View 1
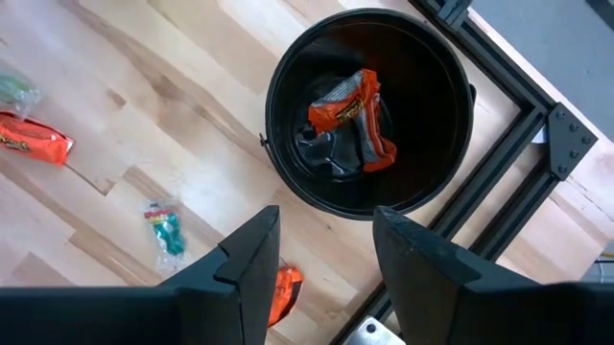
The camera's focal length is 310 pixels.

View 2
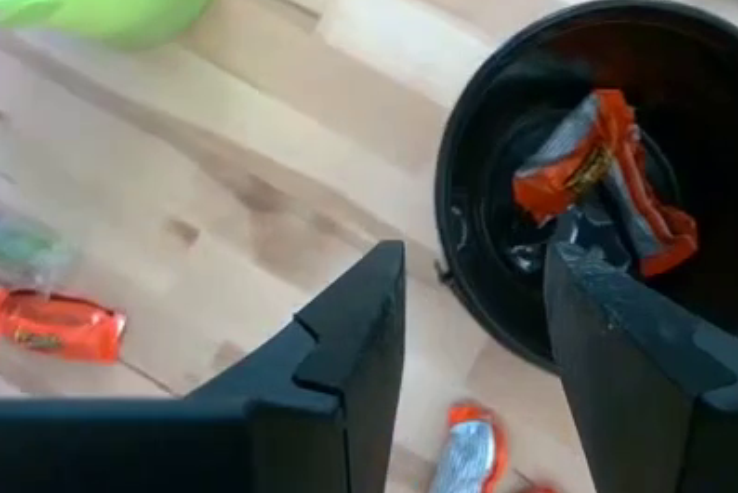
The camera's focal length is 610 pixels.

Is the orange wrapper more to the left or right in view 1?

Left

